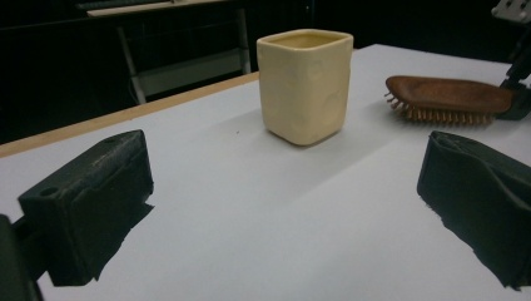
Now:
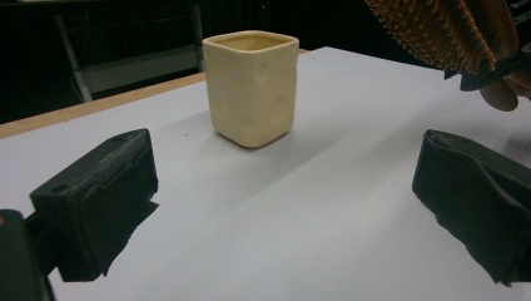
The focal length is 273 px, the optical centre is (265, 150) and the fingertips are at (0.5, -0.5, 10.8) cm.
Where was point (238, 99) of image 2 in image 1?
[291, 97]
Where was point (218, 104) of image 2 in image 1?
[270, 102]
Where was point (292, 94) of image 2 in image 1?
[344, 92]
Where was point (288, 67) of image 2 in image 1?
[342, 64]
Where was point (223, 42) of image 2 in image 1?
[277, 41]
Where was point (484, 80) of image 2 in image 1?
out of view
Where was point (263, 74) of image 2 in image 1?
[317, 72]
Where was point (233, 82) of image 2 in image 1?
[286, 80]
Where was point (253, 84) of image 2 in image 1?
[306, 82]
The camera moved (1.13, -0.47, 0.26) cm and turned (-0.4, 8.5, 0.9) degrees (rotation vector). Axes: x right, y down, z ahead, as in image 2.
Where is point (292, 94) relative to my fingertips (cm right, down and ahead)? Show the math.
Same point in image 1: (344, 92)
Lens distortion: small
Corrected for the turn = (344, 92) rotated by (0.4, -8.5, -0.9) degrees = (301, 91)
Disparity in x = 301 - 292 = 9 px, too small to triangulate
Depth ≈ 30.7 cm
Right of the camera = (x - centre x) · depth / focal length = (292 - 265) · 30.7 / 273 = 3.0 cm
Down from the camera = (y - centre y) · depth / focal length = (94 - 150) · 30.7 / 273 = -6.3 cm
Offset = (right, down, depth) - fingertips = (3.0, -6.3, 30.7) - (0.5, -0.5, 10.8) = (2.5, -5.8, 19.9) cm
Would closing now pinch that exact spot? no
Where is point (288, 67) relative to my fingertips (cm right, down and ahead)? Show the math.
Same point in image 1: (342, 64)
Lens distortion: small
Corrected for the turn = (342, 64) rotated by (0.4, -8.5, -0.9) degrees = (299, 64)
Disparity in x = 299 - 288 = 11 px
Pixels from centre = 299 - 265 = 34 px
Depth = (focal length · move right - pixels from centre · move ahead) / disparity = (273 · 1.13 - 34 · 0.26) / 11 = (308.49 - 8.84) / 11 = 299.65 / 11 = 27.2 cm
Right of the camera = (x - centre x) · depth / focal length = (288 - 265) · 27.2 / 273 = 2.3 cm
Down from the camera = (y - centre y) · depth / focal length = (67 - 150) · 27.2 / 273 = -8.3 cm
Offset = (right, down, depth) - fingertips = (2.3, -8.3, 27.2) - (0.5, -0.5, 10.8) = (1.8, -7.8, 16.4) cm
Would closing now pinch that exact spot? no
